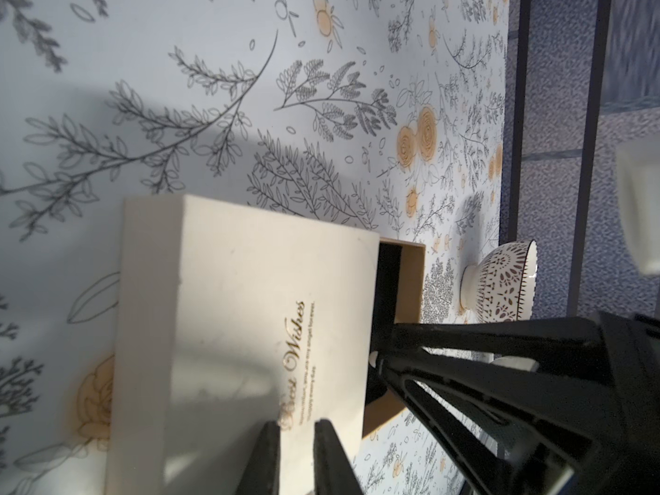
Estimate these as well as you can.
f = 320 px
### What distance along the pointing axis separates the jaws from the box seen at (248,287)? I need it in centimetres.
Approximately 0.8 cm

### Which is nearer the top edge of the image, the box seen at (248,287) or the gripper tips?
The box seen at (248,287)

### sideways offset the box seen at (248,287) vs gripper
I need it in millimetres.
11 mm to the left

